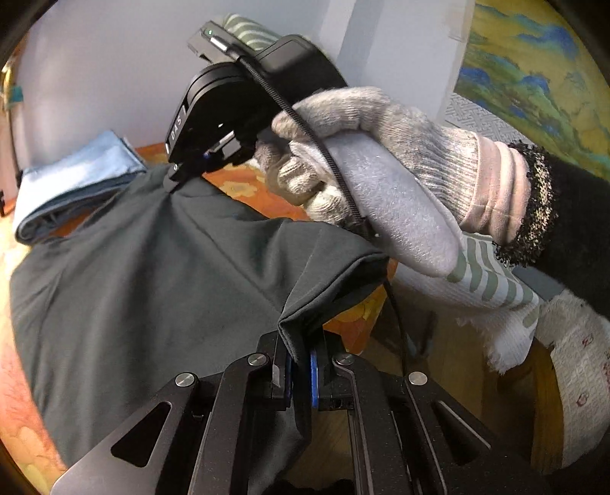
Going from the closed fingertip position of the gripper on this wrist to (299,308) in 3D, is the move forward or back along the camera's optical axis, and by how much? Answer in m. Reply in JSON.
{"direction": "back", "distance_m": 0.042}

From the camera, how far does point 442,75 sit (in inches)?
30.77

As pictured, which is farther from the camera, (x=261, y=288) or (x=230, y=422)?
(x=261, y=288)

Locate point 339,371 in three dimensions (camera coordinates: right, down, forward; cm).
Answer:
(1.3, 4.1, 7.3)

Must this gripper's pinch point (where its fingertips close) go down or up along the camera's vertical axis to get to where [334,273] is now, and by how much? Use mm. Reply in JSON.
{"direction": "up", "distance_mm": 26}

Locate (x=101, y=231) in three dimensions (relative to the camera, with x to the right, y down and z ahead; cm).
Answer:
(-18.4, -1.9, 15.7)

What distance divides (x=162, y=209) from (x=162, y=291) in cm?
8.3

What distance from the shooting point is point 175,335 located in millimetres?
120

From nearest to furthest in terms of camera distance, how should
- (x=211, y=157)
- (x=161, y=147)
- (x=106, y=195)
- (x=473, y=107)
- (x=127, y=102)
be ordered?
(x=211, y=157), (x=106, y=195), (x=127, y=102), (x=161, y=147), (x=473, y=107)

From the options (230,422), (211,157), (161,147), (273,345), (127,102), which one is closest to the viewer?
(230,422)

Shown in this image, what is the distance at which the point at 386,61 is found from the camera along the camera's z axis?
0.900 m

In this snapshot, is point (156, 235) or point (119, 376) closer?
point (119, 376)

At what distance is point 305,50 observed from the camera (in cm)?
8.0

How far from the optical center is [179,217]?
0.178 m

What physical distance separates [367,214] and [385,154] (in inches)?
1.31

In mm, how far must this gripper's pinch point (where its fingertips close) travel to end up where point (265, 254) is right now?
42

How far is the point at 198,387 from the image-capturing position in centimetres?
6.3

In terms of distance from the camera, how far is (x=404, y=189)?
0.104m

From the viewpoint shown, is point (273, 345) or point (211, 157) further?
point (211, 157)

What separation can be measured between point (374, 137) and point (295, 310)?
0.096 meters

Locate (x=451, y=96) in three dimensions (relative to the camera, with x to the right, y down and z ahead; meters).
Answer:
(0.766, -0.796, 0.810)

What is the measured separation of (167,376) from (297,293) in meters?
0.096

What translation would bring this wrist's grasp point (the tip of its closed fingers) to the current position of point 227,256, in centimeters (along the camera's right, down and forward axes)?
(-4.8, -3.2, 1.7)

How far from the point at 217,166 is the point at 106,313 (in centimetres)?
15.5

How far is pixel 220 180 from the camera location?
0.397 meters

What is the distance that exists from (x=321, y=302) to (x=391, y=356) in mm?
638

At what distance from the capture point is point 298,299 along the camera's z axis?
90 mm
